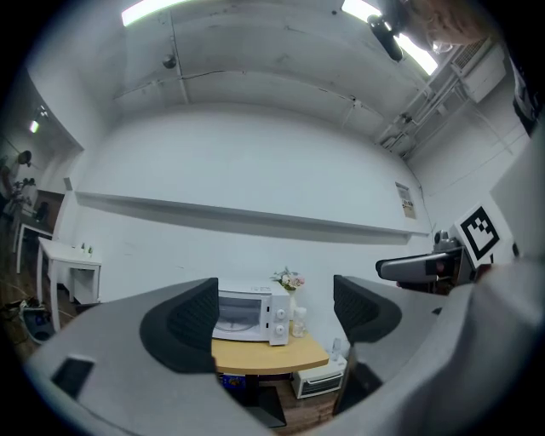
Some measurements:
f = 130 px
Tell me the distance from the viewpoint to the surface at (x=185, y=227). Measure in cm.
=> 98.1
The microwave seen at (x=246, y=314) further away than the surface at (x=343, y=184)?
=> no
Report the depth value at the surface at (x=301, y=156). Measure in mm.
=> 1244
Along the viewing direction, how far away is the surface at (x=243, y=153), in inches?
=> 44.8
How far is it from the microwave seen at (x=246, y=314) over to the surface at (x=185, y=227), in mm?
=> 843
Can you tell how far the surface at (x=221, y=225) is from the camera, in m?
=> 1.043
